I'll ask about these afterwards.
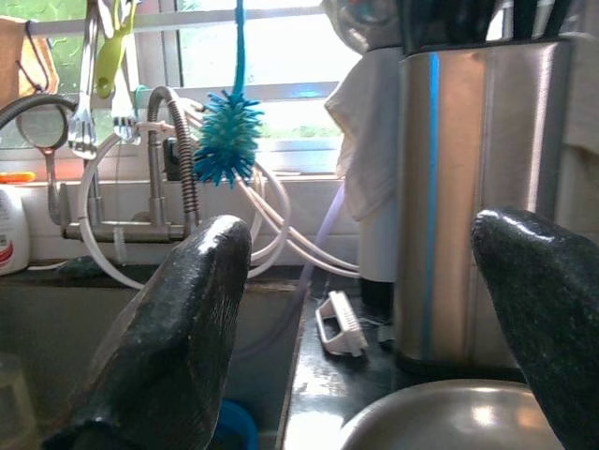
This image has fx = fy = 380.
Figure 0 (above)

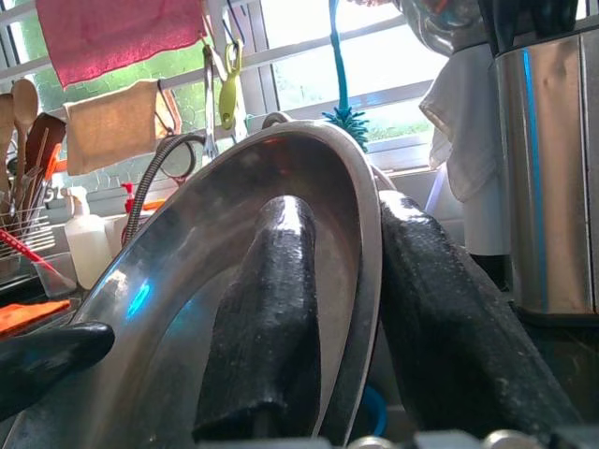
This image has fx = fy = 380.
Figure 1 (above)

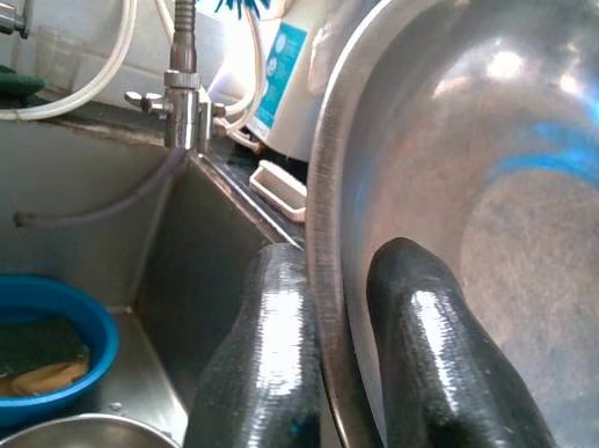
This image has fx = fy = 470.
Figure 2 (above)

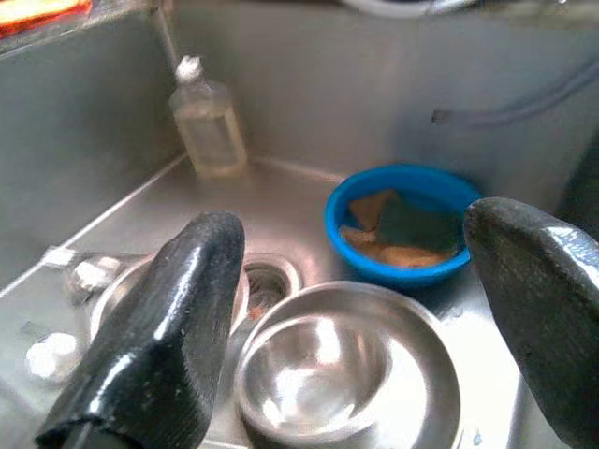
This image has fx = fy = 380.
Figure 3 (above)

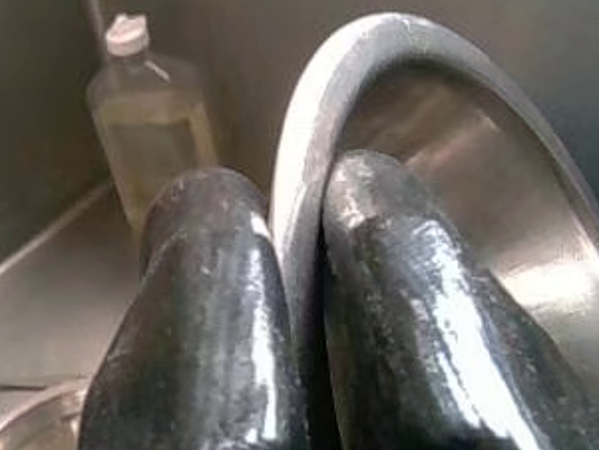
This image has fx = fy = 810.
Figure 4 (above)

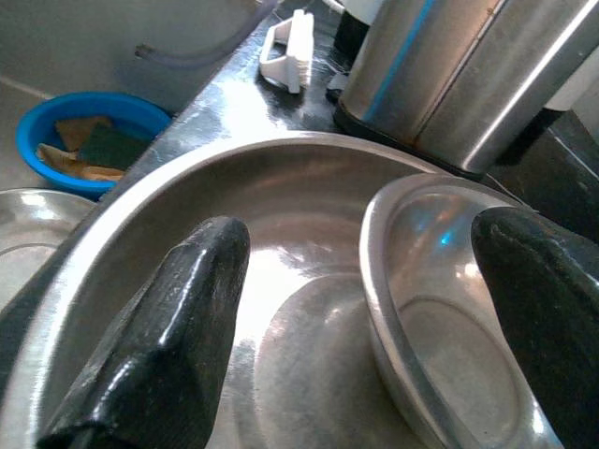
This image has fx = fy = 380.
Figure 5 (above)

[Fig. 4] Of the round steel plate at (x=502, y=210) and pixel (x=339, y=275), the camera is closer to pixel (x=339, y=275).
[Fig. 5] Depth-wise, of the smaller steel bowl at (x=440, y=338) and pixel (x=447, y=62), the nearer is the smaller steel bowl at (x=440, y=338).
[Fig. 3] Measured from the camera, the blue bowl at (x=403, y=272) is 325 millimeters away.
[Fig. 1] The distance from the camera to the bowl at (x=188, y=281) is 223 millimeters.
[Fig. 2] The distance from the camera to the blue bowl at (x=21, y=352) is 415 millimeters.
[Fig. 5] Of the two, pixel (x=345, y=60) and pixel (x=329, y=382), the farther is pixel (x=345, y=60).
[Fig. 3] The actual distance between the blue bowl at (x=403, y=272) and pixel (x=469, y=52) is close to 196 millimeters.
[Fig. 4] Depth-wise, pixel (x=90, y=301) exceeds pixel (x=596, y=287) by 331 millimeters.
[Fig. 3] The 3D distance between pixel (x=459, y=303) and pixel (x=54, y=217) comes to 465 millimeters.
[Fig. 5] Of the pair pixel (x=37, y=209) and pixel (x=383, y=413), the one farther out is pixel (x=37, y=209).
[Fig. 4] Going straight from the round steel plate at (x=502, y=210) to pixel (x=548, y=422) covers 126 millimeters.
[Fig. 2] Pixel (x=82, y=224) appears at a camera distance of 467 millimeters.
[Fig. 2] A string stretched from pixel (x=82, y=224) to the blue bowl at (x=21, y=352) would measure 131 millimeters.
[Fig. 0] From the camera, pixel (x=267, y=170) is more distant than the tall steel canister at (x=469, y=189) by 113 millimeters.
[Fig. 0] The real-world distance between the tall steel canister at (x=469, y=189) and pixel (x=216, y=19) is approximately 406 millimeters.
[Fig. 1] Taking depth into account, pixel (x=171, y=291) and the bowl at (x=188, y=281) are 13 millimeters apart.
